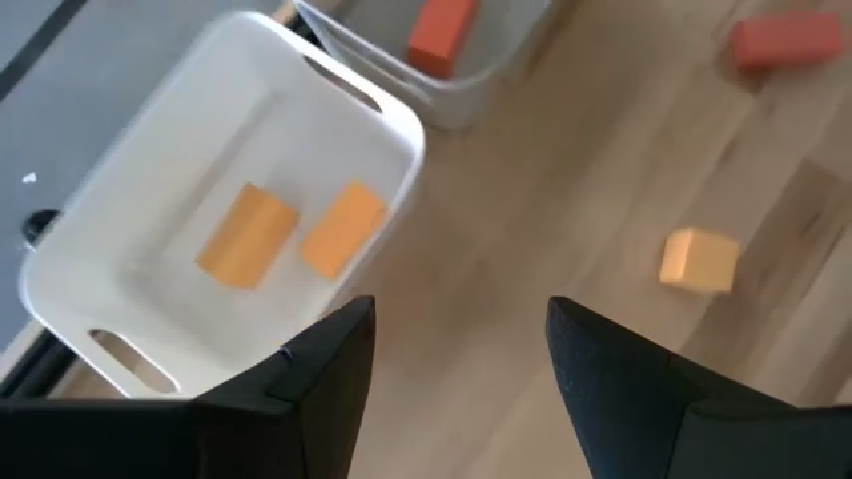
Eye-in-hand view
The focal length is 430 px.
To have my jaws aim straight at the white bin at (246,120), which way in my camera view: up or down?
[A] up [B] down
A
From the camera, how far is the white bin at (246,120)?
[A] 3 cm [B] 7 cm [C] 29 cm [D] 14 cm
C
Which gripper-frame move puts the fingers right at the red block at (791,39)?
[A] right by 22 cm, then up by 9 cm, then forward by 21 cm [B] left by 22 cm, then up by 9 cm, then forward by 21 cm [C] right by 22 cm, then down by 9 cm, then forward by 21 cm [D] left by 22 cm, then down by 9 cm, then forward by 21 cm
A
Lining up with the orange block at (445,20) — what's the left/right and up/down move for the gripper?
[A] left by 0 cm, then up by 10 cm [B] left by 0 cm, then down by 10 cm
A
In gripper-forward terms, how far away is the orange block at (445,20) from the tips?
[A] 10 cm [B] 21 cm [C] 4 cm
B
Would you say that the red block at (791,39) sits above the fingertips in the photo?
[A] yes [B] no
A
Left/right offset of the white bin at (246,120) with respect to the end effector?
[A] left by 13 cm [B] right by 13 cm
A
